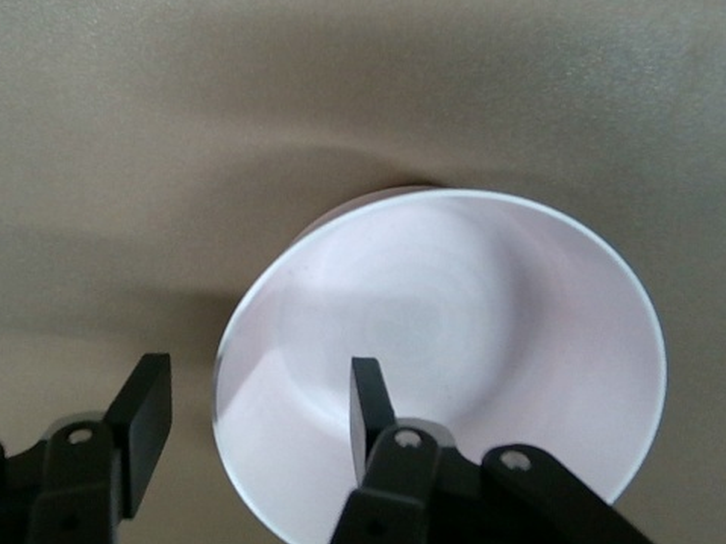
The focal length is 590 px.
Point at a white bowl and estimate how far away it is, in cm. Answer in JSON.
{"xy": [508, 326], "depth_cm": 19.5}
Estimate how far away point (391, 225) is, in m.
0.185
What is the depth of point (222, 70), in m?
0.174
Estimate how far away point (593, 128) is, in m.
0.181
